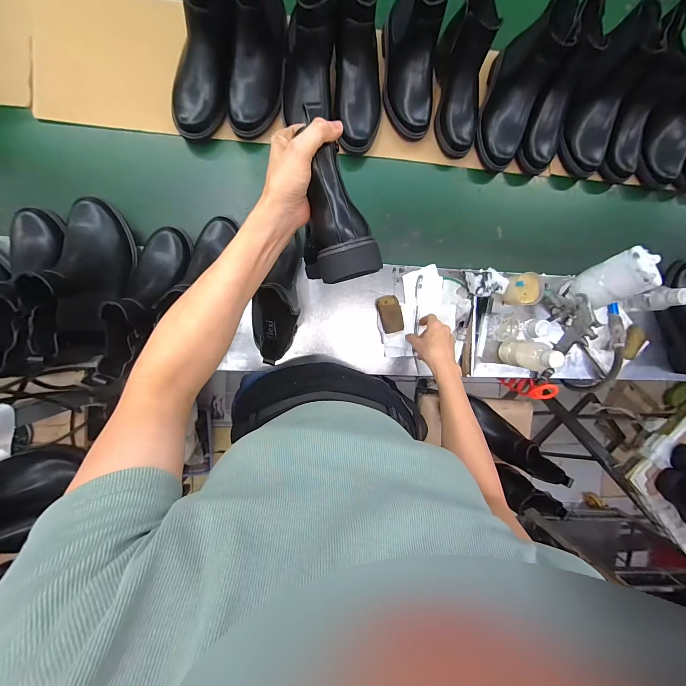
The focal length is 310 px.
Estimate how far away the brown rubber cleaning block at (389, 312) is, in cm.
63.1
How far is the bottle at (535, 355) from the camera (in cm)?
62.3
